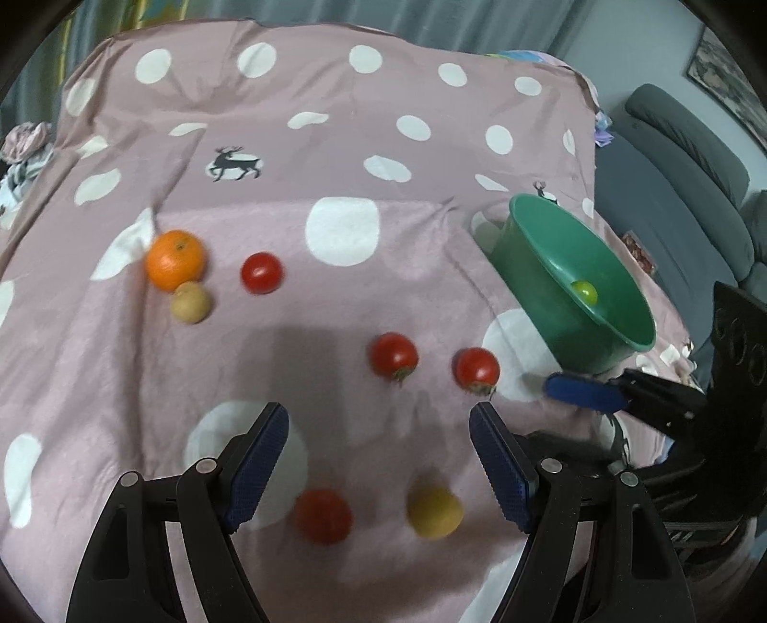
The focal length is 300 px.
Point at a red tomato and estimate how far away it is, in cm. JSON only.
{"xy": [262, 273], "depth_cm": 18.3}
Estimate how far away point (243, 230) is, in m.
0.204
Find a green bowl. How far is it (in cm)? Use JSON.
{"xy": [550, 249], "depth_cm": 32.0}
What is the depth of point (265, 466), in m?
0.086
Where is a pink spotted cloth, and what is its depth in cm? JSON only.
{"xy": [377, 144], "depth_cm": 39.5}
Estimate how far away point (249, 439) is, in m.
0.085
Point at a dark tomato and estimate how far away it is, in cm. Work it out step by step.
Position in the image: (478, 371)
Endpoints: (470, 392), (483, 348)
Span in the image = √((483 − 470)² + (392 − 348)²) = 46 px
Real span ≈ 3.0 cm
Distance = focal length × real span / span in the image = 300 × 3.0 / 46 = 19.6 cm
